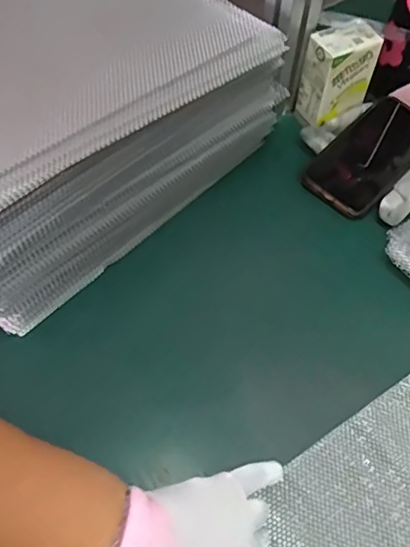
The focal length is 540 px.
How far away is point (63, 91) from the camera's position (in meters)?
0.66

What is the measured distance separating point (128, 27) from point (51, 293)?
1.168 ft

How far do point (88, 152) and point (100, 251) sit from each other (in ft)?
0.37

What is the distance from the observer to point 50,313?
0.50 meters

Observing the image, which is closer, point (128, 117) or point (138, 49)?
point (128, 117)

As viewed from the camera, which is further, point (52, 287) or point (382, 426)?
point (52, 287)

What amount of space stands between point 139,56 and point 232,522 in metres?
0.57

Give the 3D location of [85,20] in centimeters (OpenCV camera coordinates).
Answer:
(-13.4, -28.5, 62.3)

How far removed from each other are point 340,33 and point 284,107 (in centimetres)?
10.0

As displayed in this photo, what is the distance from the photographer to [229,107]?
509 mm

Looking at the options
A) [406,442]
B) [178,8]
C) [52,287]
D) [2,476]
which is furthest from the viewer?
[178,8]

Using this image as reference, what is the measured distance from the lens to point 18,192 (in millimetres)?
389

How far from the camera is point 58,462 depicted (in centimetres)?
31.2

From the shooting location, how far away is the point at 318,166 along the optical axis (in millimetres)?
808

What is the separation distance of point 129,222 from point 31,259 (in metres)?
0.10

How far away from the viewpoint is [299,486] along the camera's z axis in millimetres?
409

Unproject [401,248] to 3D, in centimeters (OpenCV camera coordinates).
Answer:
(18.8, -2.4, 50.8)

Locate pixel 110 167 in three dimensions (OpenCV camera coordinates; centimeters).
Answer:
(-7.5, -8.5, 43.8)

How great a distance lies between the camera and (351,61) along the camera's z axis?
1.807 ft

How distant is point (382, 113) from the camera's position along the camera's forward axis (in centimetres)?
76.8

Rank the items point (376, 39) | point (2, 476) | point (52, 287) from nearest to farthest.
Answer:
point (2, 476)
point (52, 287)
point (376, 39)

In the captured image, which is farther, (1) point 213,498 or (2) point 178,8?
(2) point 178,8

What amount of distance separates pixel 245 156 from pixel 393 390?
0.957ft
